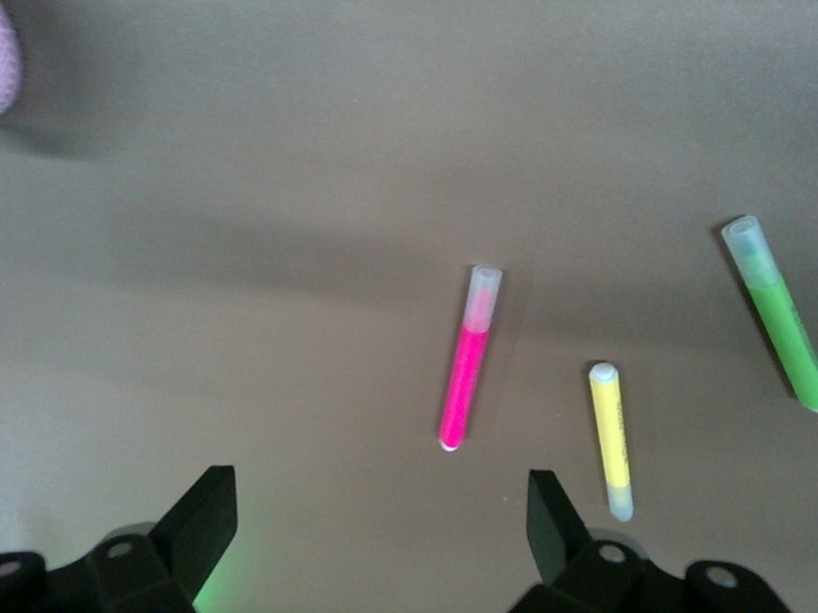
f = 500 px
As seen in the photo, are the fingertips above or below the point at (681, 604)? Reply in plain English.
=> The fingertips appear above the point at (681, 604) in the photo.
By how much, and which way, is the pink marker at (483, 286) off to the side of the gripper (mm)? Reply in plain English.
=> Roughly 48 mm right.
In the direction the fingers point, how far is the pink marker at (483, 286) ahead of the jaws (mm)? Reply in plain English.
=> 108 mm or so.
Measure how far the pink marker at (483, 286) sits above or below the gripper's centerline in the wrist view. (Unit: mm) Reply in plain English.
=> Go 67 mm up.
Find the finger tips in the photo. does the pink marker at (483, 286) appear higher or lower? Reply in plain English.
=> In the photo, the pink marker at (483, 286) appears higher than the finger tips.
